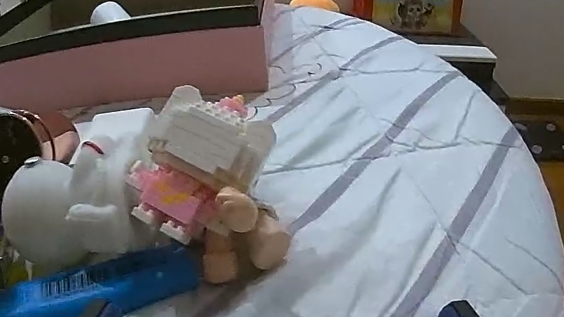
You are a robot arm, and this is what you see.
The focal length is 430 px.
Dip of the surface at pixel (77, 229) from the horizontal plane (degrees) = 67
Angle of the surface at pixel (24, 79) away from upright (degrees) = 2
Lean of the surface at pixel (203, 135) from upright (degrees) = 51
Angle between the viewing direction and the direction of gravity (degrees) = 55
